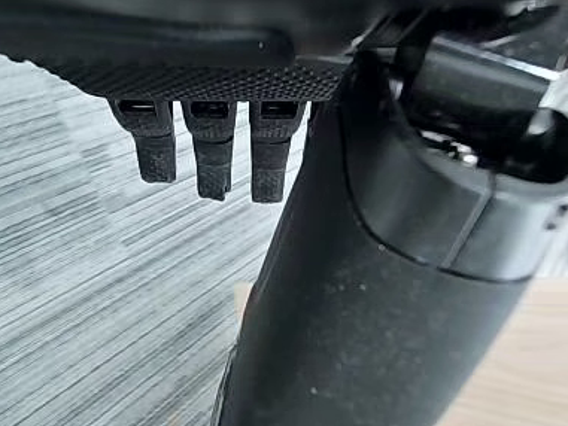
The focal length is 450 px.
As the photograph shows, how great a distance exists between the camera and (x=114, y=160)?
2.183ft

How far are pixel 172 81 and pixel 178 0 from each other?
3.8 centimetres

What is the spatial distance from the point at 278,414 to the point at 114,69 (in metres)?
0.07

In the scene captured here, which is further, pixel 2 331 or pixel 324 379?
pixel 2 331

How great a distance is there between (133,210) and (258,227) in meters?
0.26

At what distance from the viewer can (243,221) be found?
83.5 centimetres

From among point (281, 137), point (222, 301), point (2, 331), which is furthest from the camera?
point (222, 301)

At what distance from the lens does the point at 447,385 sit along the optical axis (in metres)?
0.07

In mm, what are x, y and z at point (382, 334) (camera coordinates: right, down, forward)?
(13, 16, 64)

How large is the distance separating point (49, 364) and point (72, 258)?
0.14m

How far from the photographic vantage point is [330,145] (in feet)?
0.20

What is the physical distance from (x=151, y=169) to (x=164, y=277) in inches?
22.65

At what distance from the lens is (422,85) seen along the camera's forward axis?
0.189ft

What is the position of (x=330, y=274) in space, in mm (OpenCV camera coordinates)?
(6, 8, 64)

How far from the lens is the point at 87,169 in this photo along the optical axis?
638 mm

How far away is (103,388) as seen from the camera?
0.64 meters

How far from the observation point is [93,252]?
2.099 feet

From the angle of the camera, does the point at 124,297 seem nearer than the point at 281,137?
No

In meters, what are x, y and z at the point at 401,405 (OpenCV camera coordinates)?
(0.017, 0.028, 0.070)

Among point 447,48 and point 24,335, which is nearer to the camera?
point 447,48

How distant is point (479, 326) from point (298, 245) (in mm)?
26

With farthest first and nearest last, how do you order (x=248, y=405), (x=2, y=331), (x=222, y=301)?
1. (x=222, y=301)
2. (x=2, y=331)
3. (x=248, y=405)

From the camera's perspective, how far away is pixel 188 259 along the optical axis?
74.7cm
